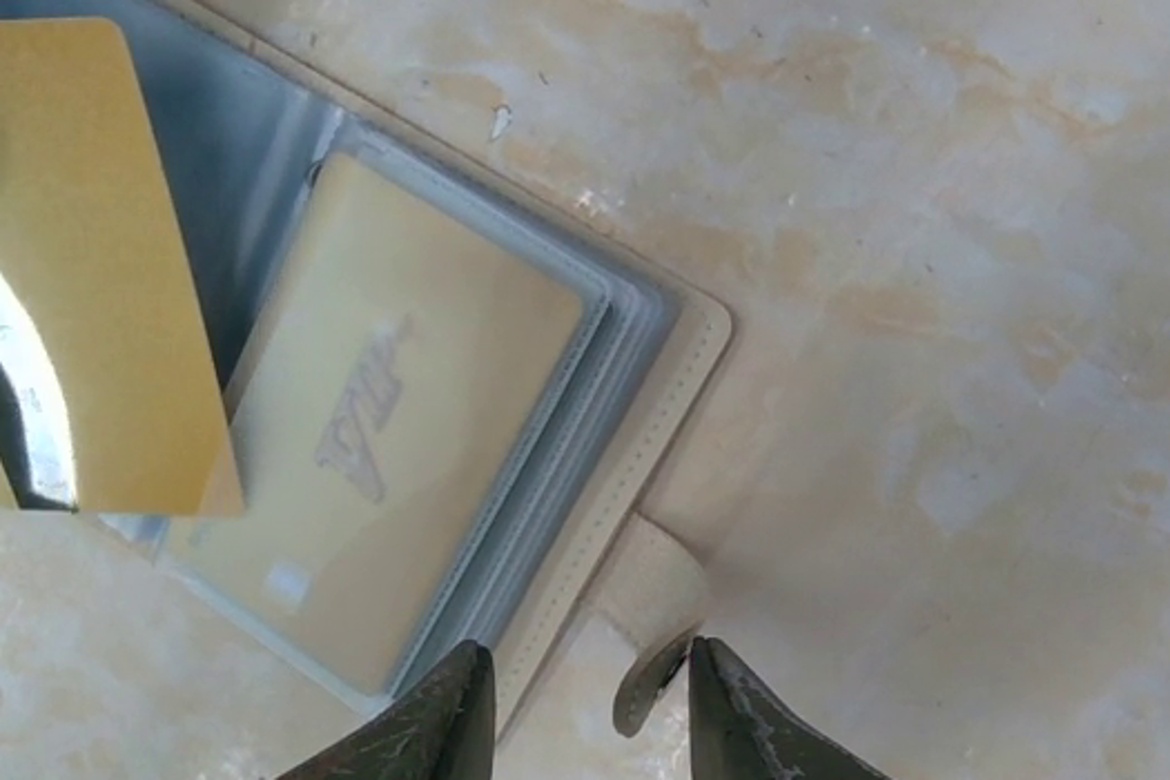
For the gold card seen at (415, 330), the width is 5.3 centimeters.
In this image, the depth of the gold card seen at (415, 330) is roughly 16.8 centimeters.
In the real world, the longest dimension of the gold card seen at (415, 330) is about 8.4 centimeters.
